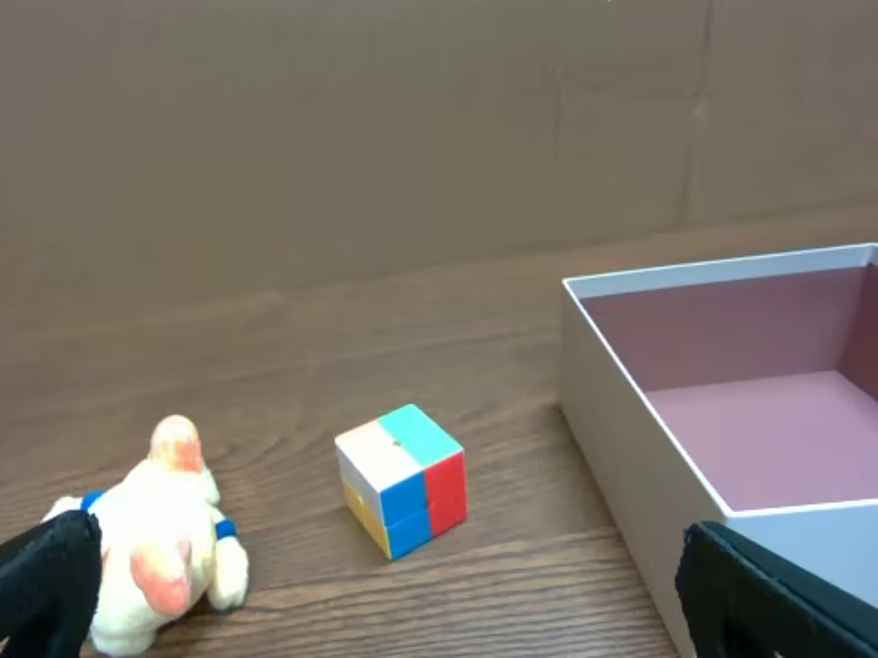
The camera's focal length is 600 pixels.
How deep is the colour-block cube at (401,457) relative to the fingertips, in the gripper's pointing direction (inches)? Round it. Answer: 6
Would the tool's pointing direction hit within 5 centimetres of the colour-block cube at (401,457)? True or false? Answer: false
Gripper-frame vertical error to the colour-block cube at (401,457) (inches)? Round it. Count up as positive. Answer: -4
